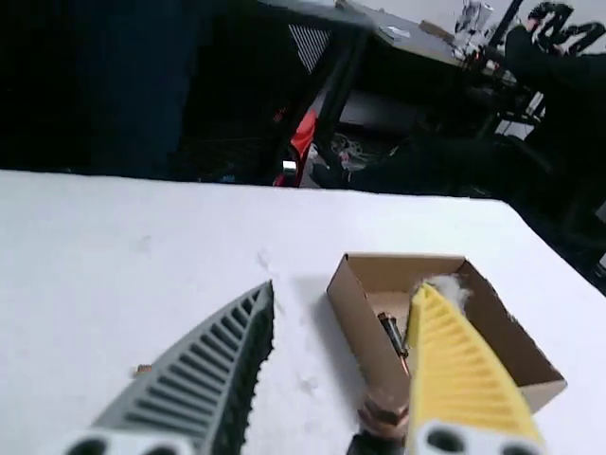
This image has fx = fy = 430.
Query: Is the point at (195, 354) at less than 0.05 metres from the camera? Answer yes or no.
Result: no
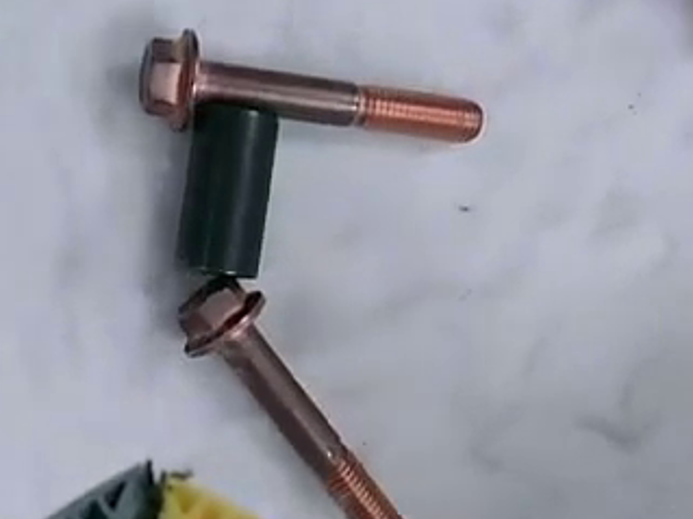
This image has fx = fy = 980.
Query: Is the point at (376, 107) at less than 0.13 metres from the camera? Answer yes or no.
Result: no
